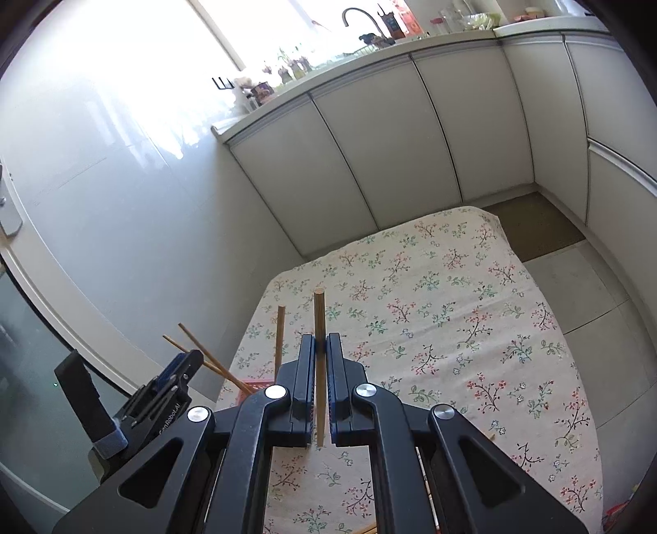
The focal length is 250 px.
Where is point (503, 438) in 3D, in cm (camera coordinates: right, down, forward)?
(21.9, 19.4, 19.5)

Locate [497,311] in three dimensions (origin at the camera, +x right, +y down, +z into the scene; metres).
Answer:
(0.277, 0.054, 0.325)

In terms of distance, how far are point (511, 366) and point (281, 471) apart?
14.43 inches

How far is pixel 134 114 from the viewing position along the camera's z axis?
1.612 ft

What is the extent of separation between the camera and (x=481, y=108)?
649 mm

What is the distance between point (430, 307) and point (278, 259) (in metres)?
0.77

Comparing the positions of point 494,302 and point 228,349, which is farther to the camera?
point 228,349

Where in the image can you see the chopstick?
(319, 362)

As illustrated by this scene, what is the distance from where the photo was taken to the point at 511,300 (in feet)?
1.04

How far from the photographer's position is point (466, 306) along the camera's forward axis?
36.2cm

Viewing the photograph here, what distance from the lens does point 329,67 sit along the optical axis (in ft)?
3.46

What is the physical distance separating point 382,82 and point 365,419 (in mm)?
972

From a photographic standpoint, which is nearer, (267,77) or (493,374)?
(493,374)

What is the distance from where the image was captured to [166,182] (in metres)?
0.61

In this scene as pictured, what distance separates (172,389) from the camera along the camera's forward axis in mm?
172

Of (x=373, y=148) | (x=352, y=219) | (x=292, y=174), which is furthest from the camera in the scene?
(x=352, y=219)

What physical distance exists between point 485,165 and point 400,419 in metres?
1.11

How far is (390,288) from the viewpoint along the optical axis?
481 mm
